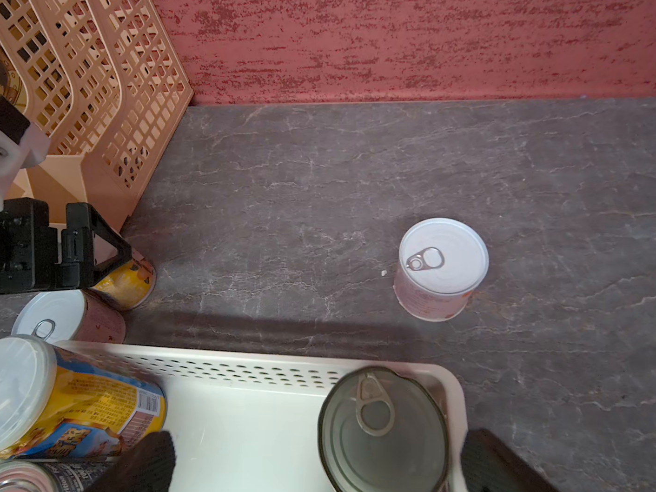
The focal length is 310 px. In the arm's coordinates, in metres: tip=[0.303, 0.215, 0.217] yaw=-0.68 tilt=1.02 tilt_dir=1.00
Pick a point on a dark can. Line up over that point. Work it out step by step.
Dark can: at (383, 443)
Going straight down, the gripper lands at: (343, 462)
Offset right in the picture ~ 0.023 m
Offset up in the picture ~ 0.010 m
Picture right, in the arm's axes = (cos(yaw), sin(yaw)) = (cos(-0.68), sin(-0.68)) = (0.778, -0.629)
Picture up, in the arm's axes = (-sin(yaw), cos(yaw)) = (0.629, 0.778)
Move = offset right * picture right + offset up * picture up = 0.023 * (0.778, -0.629) + 0.010 * (0.629, 0.778) = (0.024, -0.007) m
New position = tip + move = (0.303, 0.215) + (0.024, -0.007) = (0.327, 0.208) m
Distance to move = sqrt(0.024**2 + (-0.007)**2) = 0.025 m
Lined up to begin with (within 0.02 m)? 0.025 >= 0.02, so no
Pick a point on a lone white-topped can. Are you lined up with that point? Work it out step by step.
Lone white-topped can: at (440, 263)
Going straight down, the gripper lands at: (343, 462)
Offset right in the picture ~ 0.089 m
Offset up in the picture ~ 0.146 m
Picture right, in the arm's axes = (cos(yaw), sin(yaw)) = (cos(-0.68), sin(-0.68)) = (0.778, -0.629)
Picture up, in the arm's axes = (-sin(yaw), cos(yaw)) = (0.629, 0.778)
Move = offset right * picture right + offset up * picture up = 0.089 * (0.778, -0.629) + 0.146 * (0.629, 0.778) = (0.161, 0.058) m
New position = tip + move = (0.303, 0.215) + (0.161, 0.058) = (0.464, 0.273) m
Distance to move = sqrt(0.161**2 + 0.058**2) = 0.171 m
Lined up (within 0.02 m)? 0.171 >= 0.02, so no
